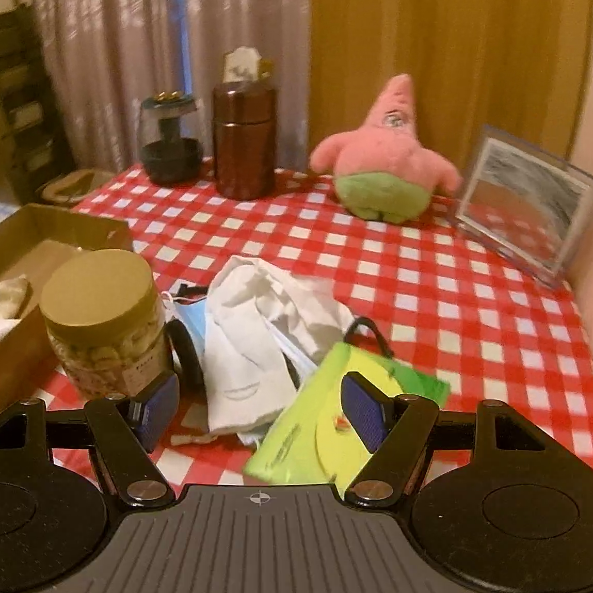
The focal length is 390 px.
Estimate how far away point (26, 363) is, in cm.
34.2
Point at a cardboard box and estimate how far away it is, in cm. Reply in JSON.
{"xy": [34, 240], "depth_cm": 54.5}
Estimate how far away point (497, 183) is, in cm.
48.2
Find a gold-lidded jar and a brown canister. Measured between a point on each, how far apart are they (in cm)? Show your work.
Gold-lidded jar: pixel (100, 305), depth ≈ 24.8 cm
Brown canister: pixel (244, 123), depth ≈ 57.0 cm
Gap across the image ≈ 28.1 cm
Depth gap = 57.0 − 24.8 = 32.2 cm
Distance = √(gap across the image² + depth gap²) = √(28.1² + 32.2²) = 42.7 cm
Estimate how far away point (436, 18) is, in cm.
46.4
